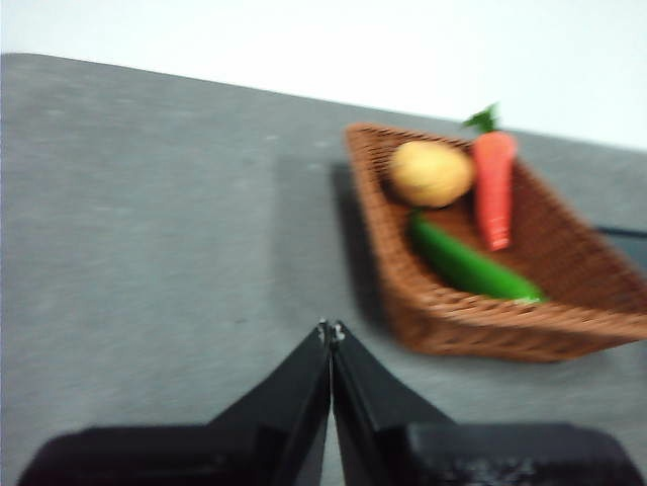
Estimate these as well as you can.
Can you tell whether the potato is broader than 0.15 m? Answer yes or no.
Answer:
no
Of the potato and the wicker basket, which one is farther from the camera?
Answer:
Farther: the potato
